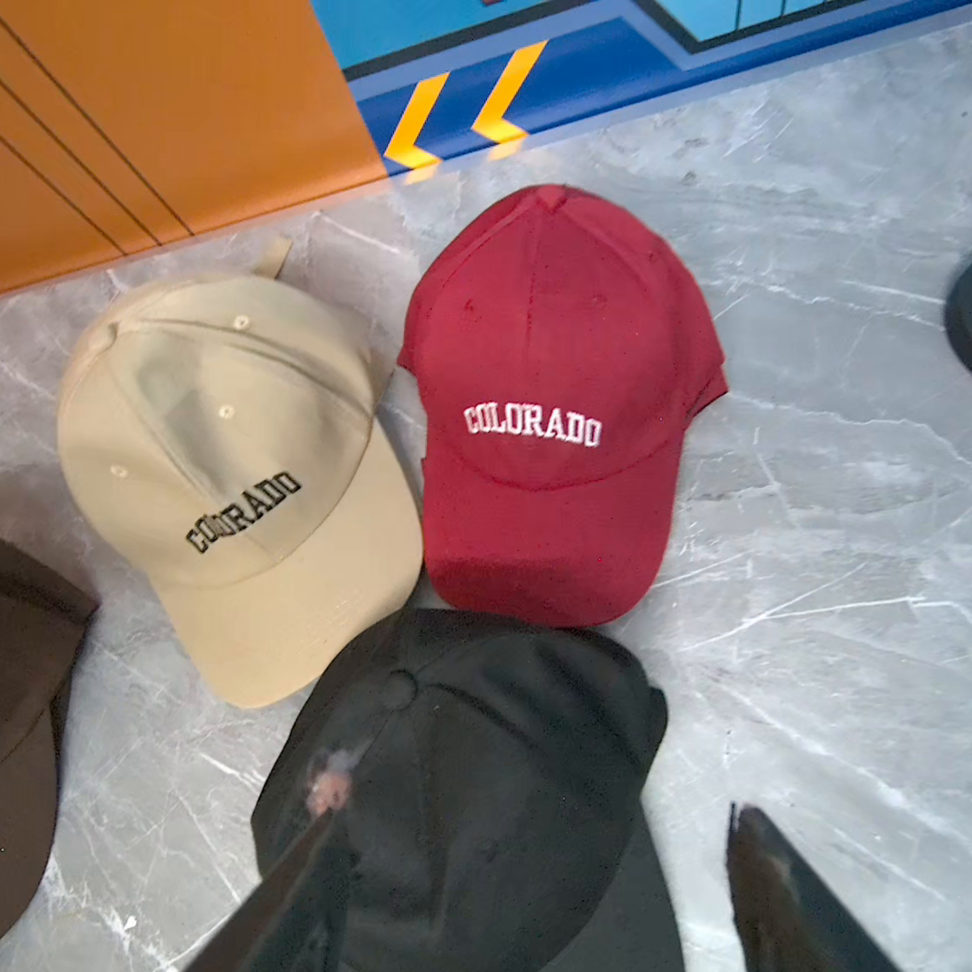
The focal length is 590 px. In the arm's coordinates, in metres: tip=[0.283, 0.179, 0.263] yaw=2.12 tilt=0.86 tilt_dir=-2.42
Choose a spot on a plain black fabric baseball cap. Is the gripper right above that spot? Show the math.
Plain black fabric baseball cap: pixel (489, 726)
Where the gripper would land: (621, 789)
Offset right in the image ≈ -0.051 m
Offset up in the image ≈ 0.024 m
Image right, in the arm's axes = (cos(yaw), sin(yaw)) = (cos(2.12), sin(2.12)) = (-0.522, 0.853)
Image up, in the arm's axes = (-sin(yaw), cos(yaw)) = (-0.853, -0.522)
Move = offset right × image right + offset up × image up = -0.051 × (-0.522, 0.853) + 0.024 × (-0.853, -0.522) = (0.006, -0.056) m
Target = tip + move = (0.283, 0.179) + (0.006, -0.056) = (0.289, 0.123) m
Distance to move = √(0.006² + (-0.056)²) = 0.056 m
Lined up (within 0.02 m)? 0.056 ≥ 0.02, so no
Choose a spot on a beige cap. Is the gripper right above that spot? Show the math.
Beige cap: pixel (235, 476)
Where the gripper would land: (621, 789)
Offset right in the image ≈ -0.211 m
Offset up in the image ≈ 0.150 m
Image right, in the arm's axes = (cos(yaw), sin(yaw)) = (cos(2.12), sin(2.12)) = (-0.522, 0.853)
Image up, in the arm's axes = (-sin(yaw), cos(yaw)) = (-0.853, -0.522)
Move = offset right × image right + offset up × image up = -0.211 × (-0.522, 0.853) + 0.150 × (-0.853, -0.522) = (-0.018, -0.258) m
Target = tip + move = (0.283, 0.179) + (-0.018, -0.258) = (0.265, -0.079) m
Distance to move = √((-0.018)² + (-0.258)²) = 0.259 m
Lined up (within 0.02 m)? 0.259 ≥ 0.02, so no
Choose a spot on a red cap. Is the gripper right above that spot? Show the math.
Red cap: pixel (565, 356)
Where the gripper would land: (621, 789)
Offset right in the image ≈ -0.019 m
Offset up in the image ≈ 0.197 m
Image right, in the arm's axes = (cos(yaw), sin(yaw)) = (cos(2.12), sin(2.12)) = (-0.522, 0.853)
Image up, in the arm's axes = (-sin(yaw), cos(yaw)) = (-0.853, -0.522)
Move = offset right × image right + offset up × image up = -0.019 × (-0.522, 0.853) + 0.197 × (-0.853, -0.522) = (-0.158, -0.119) m
Target = tip + move = (0.283, 0.179) + (-0.158, -0.119) = (0.125, 0.060) m
Distance to move = √((-0.158)² + (-0.119)²) = 0.198 m
Lined up (within 0.02 m)? 0.198 ≥ 0.02, so no
